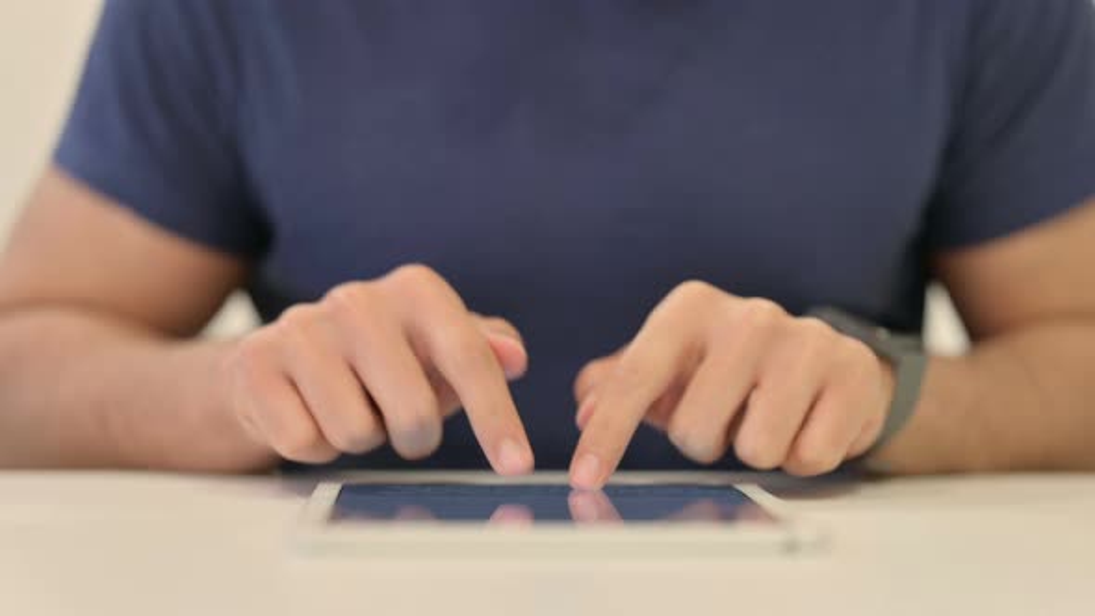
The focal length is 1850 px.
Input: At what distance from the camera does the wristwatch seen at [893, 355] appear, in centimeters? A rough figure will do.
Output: The depth is 82 cm.
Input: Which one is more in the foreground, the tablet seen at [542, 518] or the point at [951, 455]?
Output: That would be the tablet seen at [542, 518].
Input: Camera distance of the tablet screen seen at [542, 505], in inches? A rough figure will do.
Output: Its depth is about 27 in.
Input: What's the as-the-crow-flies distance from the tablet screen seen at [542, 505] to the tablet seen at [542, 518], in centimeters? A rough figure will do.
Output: About 3 cm apart.
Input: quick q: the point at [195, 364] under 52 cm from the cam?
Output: no
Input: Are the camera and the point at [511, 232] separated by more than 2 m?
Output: no
